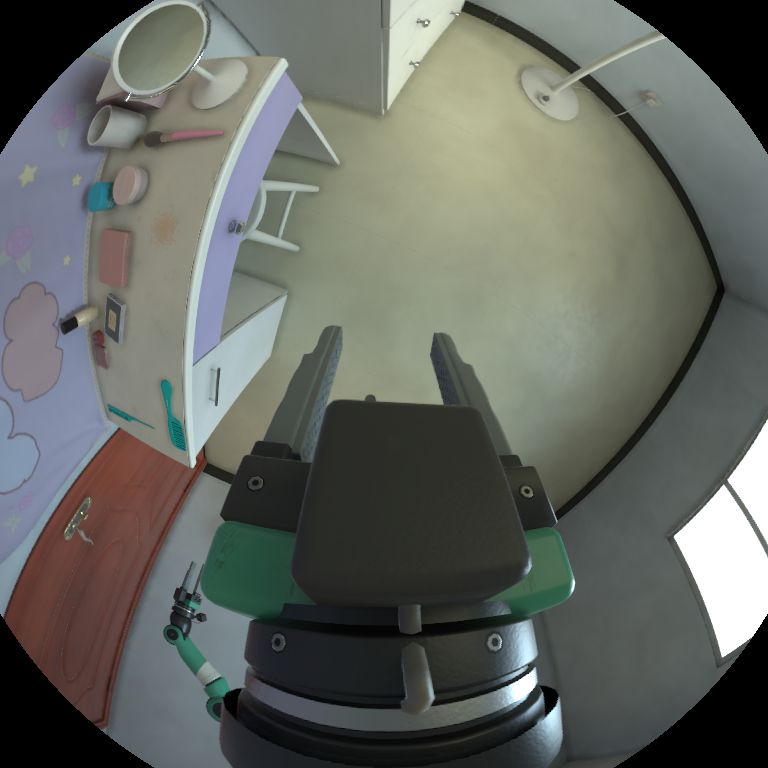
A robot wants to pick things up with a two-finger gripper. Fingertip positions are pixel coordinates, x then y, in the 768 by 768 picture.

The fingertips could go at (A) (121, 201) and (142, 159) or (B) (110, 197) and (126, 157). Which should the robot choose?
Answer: A

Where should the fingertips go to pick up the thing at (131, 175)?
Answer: [[129, 208], [141, 161]]

